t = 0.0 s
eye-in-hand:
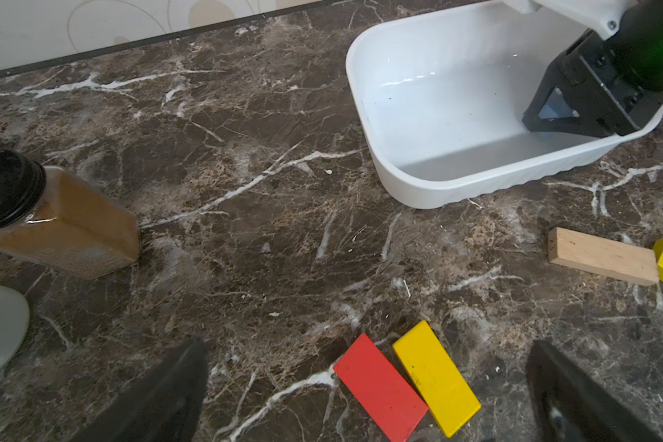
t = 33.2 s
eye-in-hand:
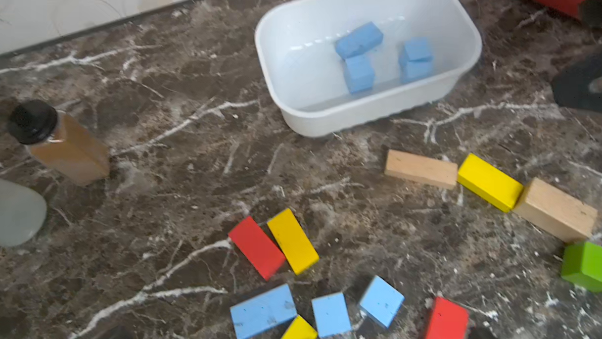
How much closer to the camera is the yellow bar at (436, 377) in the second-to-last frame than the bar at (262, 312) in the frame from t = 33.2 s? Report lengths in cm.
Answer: 10.6 cm.
